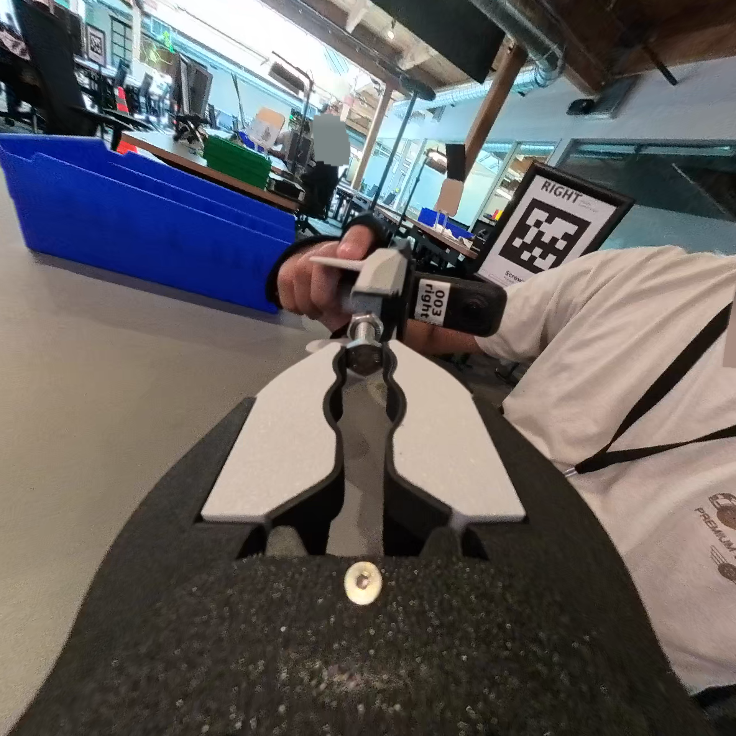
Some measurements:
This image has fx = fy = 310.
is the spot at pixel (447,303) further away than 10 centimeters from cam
Yes.
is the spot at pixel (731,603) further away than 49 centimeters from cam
No.
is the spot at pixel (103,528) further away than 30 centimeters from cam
No.
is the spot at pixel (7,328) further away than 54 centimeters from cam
No.
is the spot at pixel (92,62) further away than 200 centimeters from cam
Yes.
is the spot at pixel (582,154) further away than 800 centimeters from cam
No.
